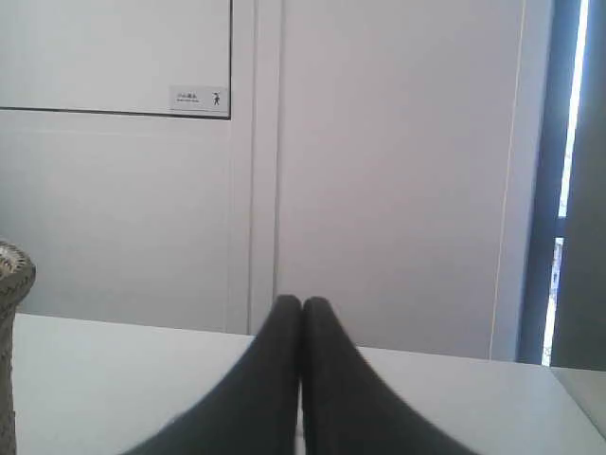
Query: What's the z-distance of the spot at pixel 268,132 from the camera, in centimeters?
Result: About 103.7 centimeters.
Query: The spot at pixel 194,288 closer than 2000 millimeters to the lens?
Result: Yes.
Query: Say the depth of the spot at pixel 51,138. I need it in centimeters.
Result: About 107.7 centimeters.
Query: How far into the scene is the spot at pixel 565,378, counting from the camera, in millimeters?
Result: About 661 millimeters.
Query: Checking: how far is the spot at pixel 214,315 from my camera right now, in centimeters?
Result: About 110.4 centimeters.
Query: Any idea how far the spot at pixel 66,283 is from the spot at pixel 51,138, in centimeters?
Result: About 34.3 centimeters.
